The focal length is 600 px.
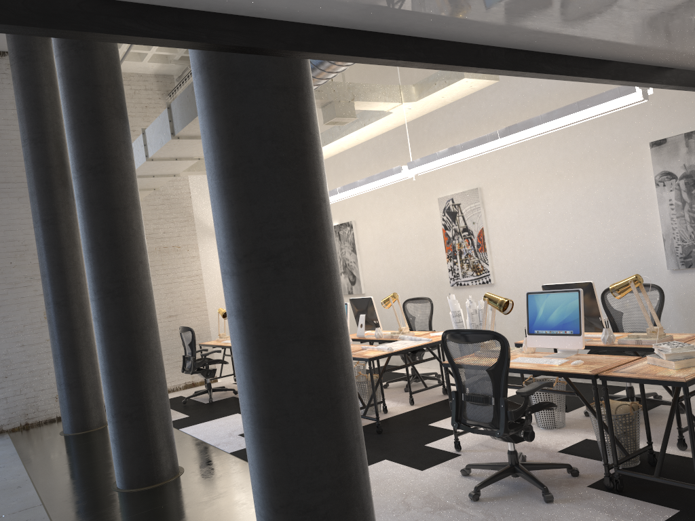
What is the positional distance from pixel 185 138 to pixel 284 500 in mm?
3990

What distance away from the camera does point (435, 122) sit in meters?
7.87

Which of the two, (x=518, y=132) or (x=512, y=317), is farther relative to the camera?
(x=512, y=317)

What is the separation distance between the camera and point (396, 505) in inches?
154

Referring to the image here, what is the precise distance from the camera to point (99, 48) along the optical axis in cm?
511

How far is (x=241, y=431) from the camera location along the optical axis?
21.3 ft

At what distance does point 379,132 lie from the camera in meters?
7.03

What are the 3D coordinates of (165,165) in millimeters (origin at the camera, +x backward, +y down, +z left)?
(-6667, -1159, 2019)

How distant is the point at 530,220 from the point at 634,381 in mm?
3566

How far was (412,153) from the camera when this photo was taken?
8.31 metres

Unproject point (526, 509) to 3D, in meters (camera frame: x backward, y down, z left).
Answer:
(-3.58, 1.43, -1.07)

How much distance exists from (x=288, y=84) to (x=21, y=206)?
7646mm

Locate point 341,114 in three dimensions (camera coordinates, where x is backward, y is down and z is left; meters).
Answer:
(-5.48, -1.41, 0.05)

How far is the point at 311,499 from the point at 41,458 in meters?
5.35

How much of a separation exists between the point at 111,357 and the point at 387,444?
2472 mm

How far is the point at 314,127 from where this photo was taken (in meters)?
2.62

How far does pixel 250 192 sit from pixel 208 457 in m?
3.95

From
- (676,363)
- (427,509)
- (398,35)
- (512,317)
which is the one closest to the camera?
(398,35)

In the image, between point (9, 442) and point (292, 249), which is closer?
point (292, 249)

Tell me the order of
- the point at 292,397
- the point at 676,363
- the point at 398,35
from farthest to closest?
the point at 676,363
the point at 292,397
the point at 398,35

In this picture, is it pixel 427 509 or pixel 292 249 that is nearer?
pixel 292 249

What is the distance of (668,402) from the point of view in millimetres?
5015

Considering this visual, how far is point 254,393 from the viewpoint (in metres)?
2.51
